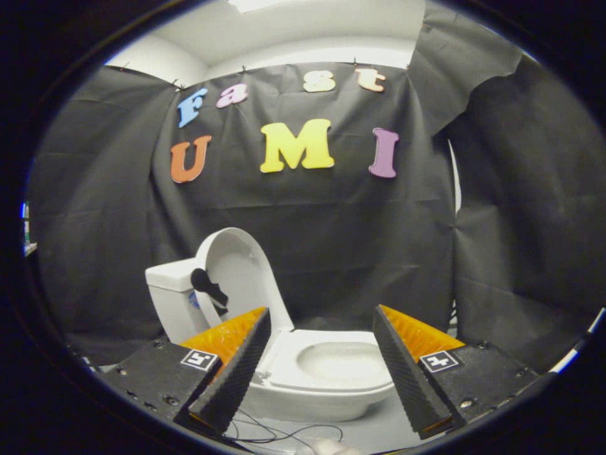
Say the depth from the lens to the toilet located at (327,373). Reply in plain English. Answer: The camera is 44.0 centimeters from the toilet located at (327,373).
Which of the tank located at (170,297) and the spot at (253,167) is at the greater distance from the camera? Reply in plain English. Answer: The spot at (253,167) lies farther out.
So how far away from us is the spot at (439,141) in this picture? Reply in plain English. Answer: It's roughly 85.0 centimeters from the lens.
